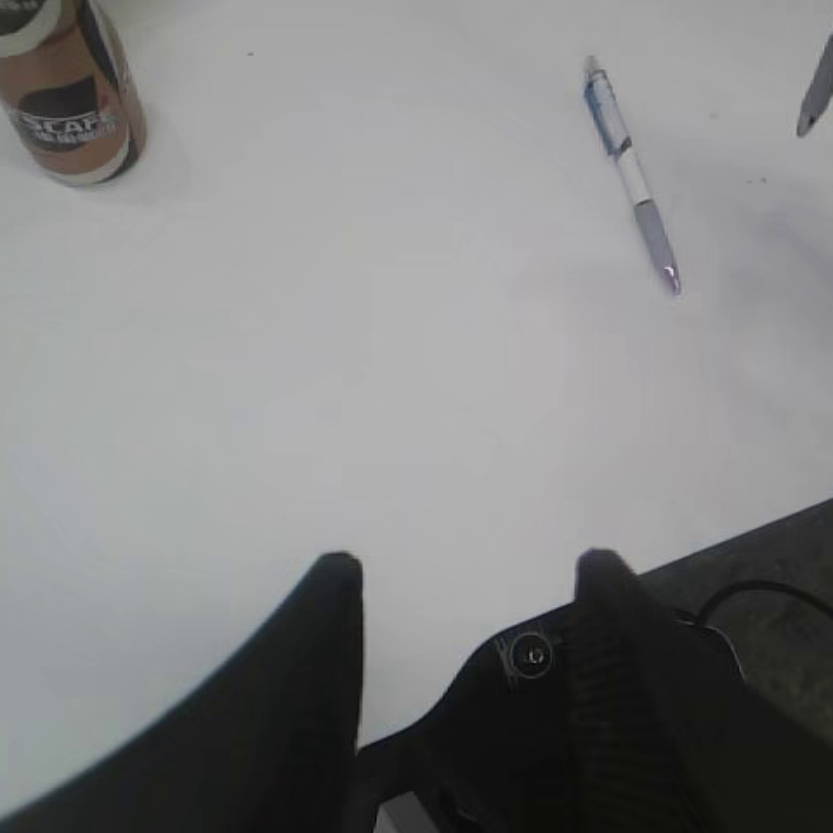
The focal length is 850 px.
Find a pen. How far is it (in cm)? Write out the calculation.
Position in the image: (597, 87)
Edges: (586, 64), (678, 293)
Size in pixels = sqrt((678 - 586)^2 + (293 - 64)^2) = 247 px
True size: about 14.5 cm
Distance = focal length * true size / size in pixels = 850 * 14.5 / 247 = 49.9 cm
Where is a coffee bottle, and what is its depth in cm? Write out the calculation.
Position in the image: (54, 56)
Edges: (3, 102), (125, 63)
Size in pixels = sqrt((125 - 3)^2 + (102 - 63)^2) = 128 px
True size: about 5.2 cm
Distance = focal length * true size / size in pixels = 850 * 5.2 / 128 = 34.5 cm
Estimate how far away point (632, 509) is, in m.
0.440
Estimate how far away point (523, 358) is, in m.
0.448
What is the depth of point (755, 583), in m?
1.313
